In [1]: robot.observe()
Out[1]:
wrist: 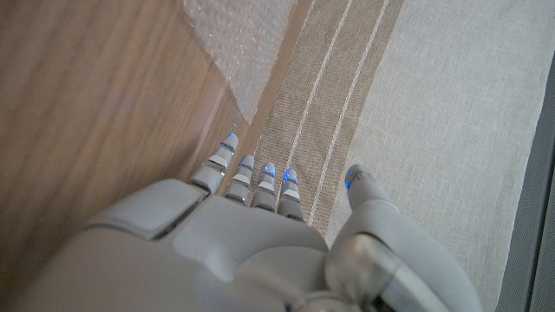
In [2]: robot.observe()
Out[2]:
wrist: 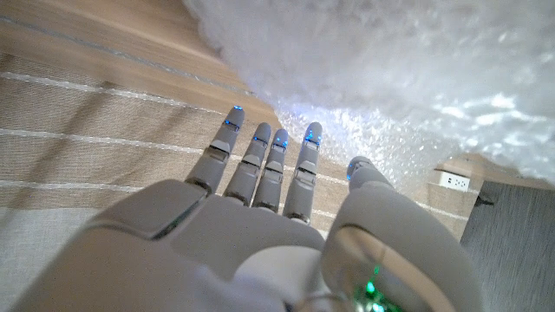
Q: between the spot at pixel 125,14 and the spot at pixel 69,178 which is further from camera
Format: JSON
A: {"answer": "spot at pixel 69,178"}
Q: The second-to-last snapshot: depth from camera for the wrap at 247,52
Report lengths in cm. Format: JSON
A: {"answer_cm": 24.3}
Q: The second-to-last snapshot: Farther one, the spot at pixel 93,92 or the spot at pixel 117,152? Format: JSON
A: {"answer": "spot at pixel 117,152"}
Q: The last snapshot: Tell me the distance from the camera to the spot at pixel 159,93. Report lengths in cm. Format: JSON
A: {"answer_cm": 43.0}
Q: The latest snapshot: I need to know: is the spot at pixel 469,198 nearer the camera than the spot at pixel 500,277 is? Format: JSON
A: {"answer": true}
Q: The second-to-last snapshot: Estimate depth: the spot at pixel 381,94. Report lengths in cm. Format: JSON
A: {"answer_cm": 61.0}
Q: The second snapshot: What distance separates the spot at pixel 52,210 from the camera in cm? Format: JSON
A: {"answer_cm": 45.0}
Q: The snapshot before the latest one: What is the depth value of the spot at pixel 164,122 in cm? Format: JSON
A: {"answer_cm": 14.0}
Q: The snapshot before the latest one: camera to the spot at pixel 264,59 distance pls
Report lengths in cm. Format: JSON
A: {"answer_cm": 32.4}
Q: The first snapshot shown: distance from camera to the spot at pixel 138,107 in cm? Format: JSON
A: {"answer_cm": 11.3}
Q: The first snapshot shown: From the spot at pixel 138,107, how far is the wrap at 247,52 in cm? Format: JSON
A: {"answer_cm": 16.9}
